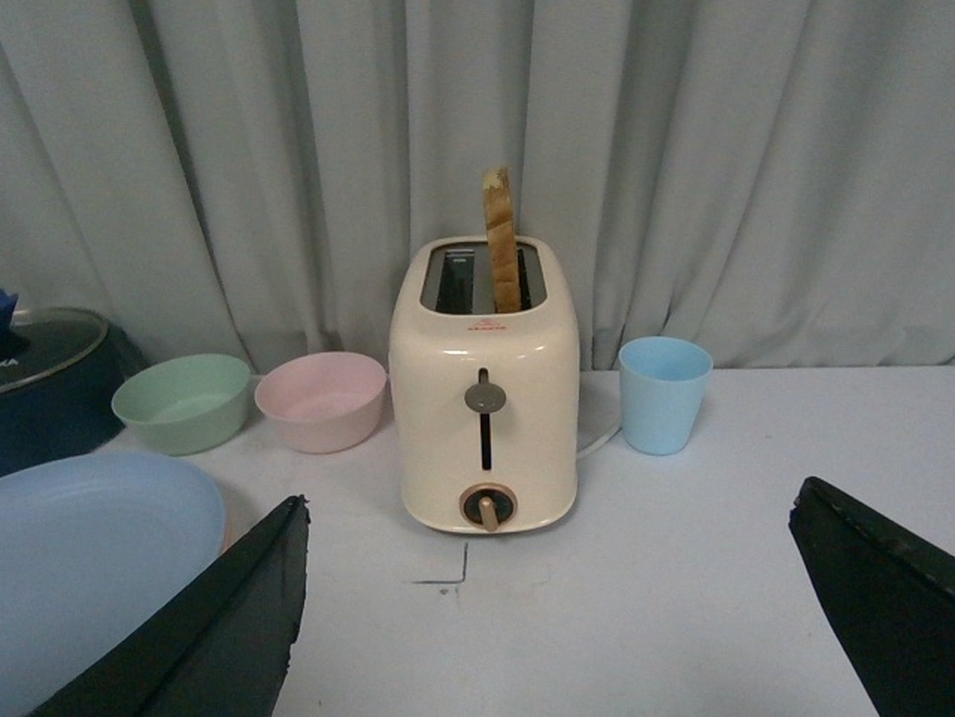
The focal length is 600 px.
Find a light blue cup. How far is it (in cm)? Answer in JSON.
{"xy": [648, 395], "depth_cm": 47.6}
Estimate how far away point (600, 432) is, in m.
0.537
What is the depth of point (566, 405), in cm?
38.4
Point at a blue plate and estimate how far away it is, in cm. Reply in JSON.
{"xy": [108, 534], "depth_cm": 44.0}
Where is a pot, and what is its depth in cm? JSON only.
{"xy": [61, 366], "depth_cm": 49.3}
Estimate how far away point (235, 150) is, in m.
0.502
